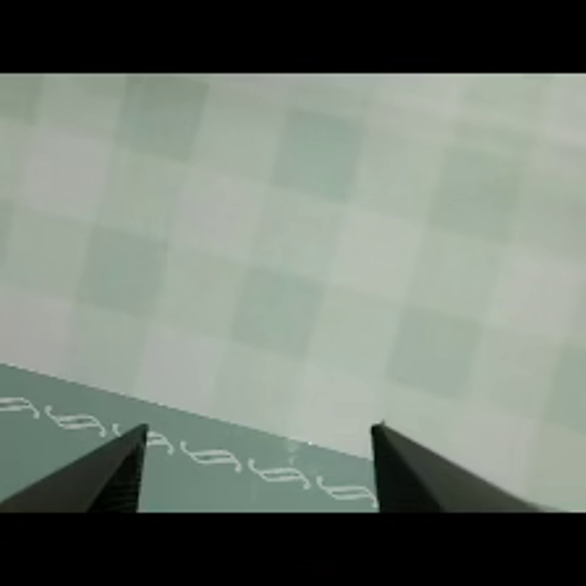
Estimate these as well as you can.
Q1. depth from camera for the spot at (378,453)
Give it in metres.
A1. 0.188

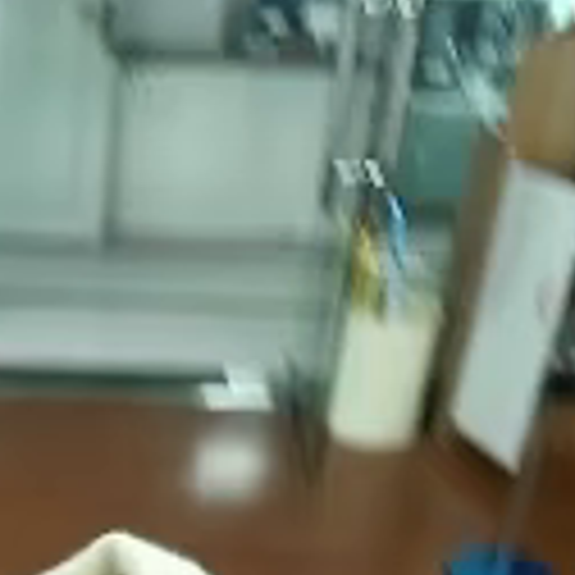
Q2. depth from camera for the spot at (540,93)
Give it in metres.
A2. 1.033

